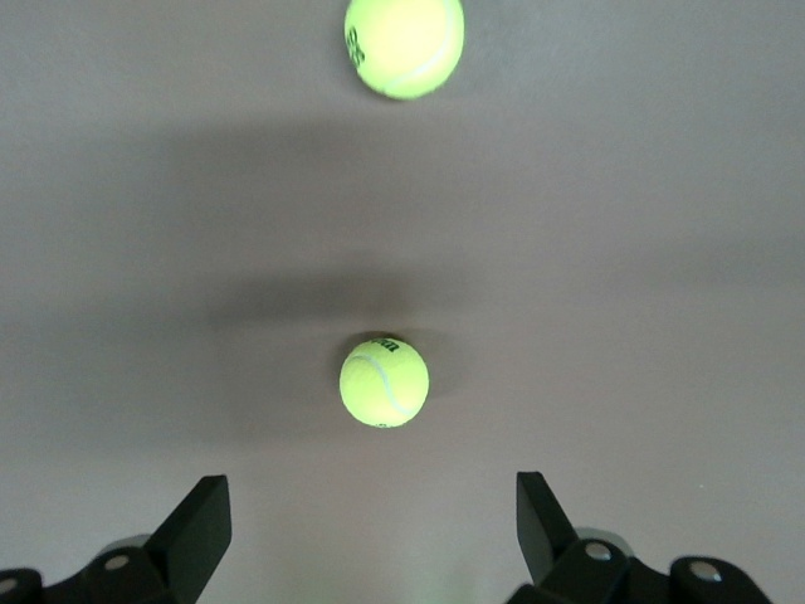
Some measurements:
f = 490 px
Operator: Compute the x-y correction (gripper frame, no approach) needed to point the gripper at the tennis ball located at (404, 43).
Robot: 1.1 cm right and 18.4 cm up
